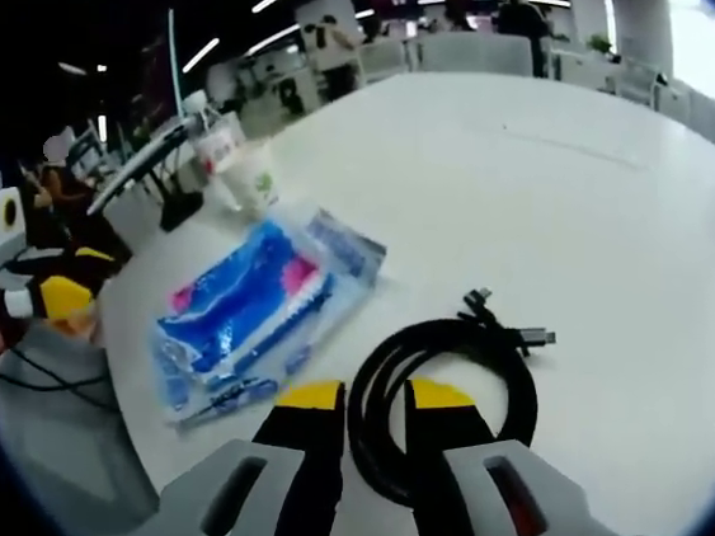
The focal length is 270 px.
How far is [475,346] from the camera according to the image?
0.135m

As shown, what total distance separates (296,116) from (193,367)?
14.124 feet

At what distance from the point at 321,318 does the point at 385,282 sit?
0.172 feet

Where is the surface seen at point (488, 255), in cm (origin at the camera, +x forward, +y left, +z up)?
(18.3, -9.7, 0.9)

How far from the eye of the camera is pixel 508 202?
21.5 cm

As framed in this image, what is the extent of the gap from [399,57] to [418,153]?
2705 millimetres

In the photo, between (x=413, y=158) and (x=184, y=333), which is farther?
(x=413, y=158)

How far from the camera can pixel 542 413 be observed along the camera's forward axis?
0.337 feet

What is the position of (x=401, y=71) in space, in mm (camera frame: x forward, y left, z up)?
(2202, -442, 2008)

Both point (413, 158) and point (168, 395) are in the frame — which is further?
point (413, 158)

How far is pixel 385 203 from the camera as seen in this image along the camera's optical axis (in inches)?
10.21

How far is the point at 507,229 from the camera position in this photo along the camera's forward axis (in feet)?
0.639

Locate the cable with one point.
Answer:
(461, 376)

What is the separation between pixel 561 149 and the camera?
0.255 metres

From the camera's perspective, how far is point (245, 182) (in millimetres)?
260

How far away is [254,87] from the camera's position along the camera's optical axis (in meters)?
3.507

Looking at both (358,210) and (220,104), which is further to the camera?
(220,104)

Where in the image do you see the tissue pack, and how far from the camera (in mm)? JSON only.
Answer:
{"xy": [249, 315], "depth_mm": 185}

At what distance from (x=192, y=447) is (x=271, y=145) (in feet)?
1.856
